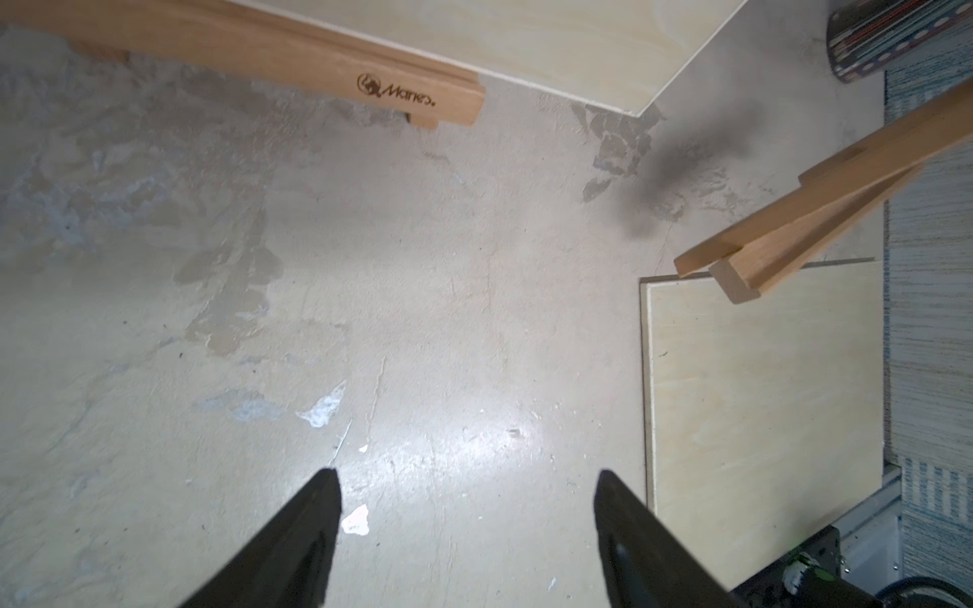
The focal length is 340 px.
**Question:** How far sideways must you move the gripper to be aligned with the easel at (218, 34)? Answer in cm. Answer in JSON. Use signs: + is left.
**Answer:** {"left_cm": 9.8}

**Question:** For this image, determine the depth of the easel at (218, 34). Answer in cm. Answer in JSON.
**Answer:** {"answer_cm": 13.2}

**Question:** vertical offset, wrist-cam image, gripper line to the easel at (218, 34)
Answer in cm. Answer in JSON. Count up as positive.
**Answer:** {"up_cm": 11.3}

